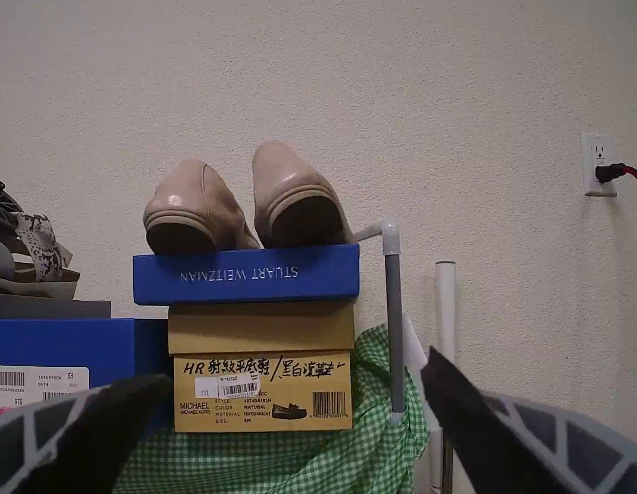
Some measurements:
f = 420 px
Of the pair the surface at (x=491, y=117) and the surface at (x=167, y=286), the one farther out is the surface at (x=491, y=117).
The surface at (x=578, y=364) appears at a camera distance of 68 centimeters.
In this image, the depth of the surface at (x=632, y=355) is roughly 69 centimeters.
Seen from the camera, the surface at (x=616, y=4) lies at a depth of 75 centimeters.
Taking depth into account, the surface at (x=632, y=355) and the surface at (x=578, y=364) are 12 centimeters apart.
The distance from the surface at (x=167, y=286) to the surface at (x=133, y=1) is 63 centimeters.
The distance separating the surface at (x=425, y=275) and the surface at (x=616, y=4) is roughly 69 centimeters.
